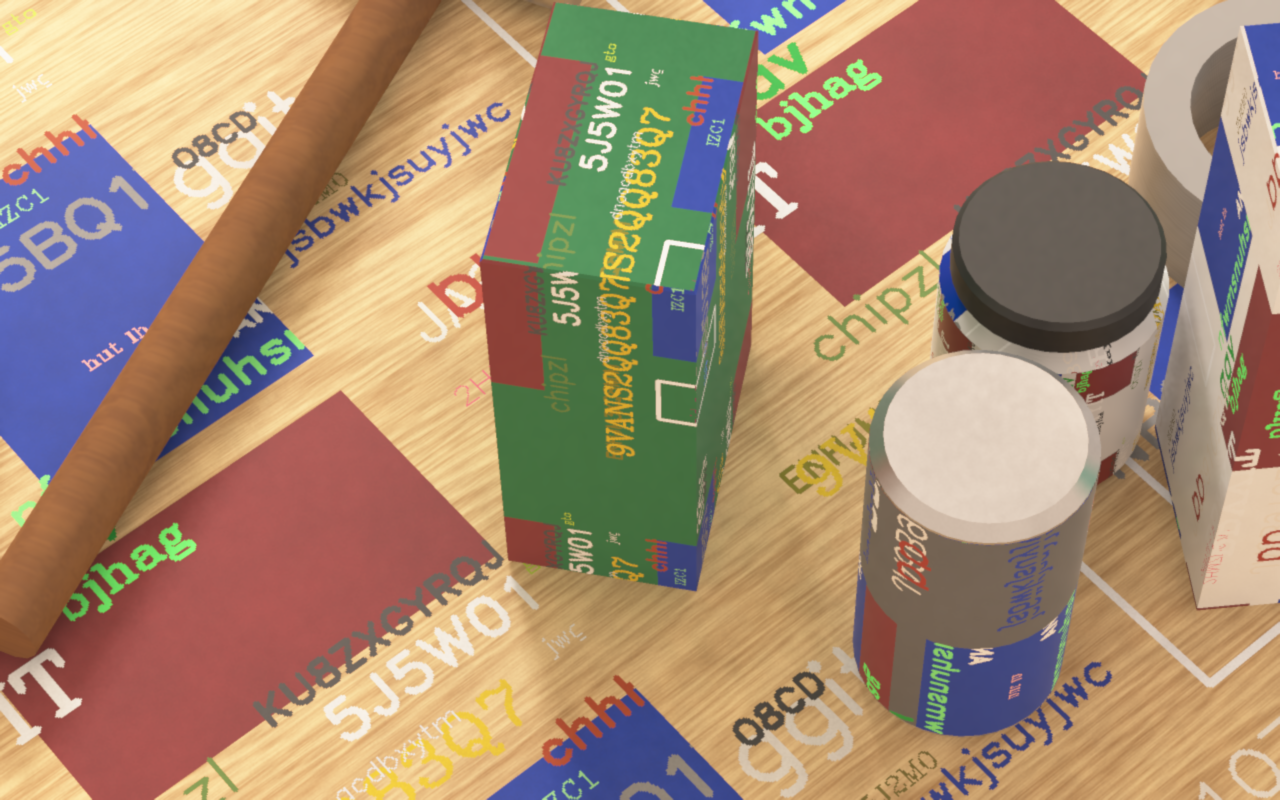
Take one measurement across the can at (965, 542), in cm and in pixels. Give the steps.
Real size ≈ 6.4 cm
Opposite edges: (861, 534), (1083, 553)
Apparent size = √((1083 - 861)² + (553 - 534)²) = 223 px
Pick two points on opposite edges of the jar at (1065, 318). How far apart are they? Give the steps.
Real size ≈ 7.0 cm
Opposite edges: (937, 292), (1159, 338)
Apparent size = √((1159 - 937)² + (338 - 292)²) = 227 px
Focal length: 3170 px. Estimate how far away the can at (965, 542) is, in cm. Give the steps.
Distance = focal length · real size / apparent size = 3170 · 6.4 / 223 = 91.0 cm
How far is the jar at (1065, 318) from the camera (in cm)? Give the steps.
Distance = focal length · real size / apparent size = 3170 · 7.0 / 227 = 97.8 cm
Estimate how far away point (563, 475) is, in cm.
97.1
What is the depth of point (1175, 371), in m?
1.005
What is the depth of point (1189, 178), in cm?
104.3
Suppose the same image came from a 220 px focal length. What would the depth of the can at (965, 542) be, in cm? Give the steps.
Distance = focal length · real size / apparent size = 220 · 6.4 / 223 = 6.3 cm
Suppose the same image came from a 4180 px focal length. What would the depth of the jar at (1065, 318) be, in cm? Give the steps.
Distance = focal length · real size / apparent size = 4180 · 7.0 / 227 = 128.9 cm
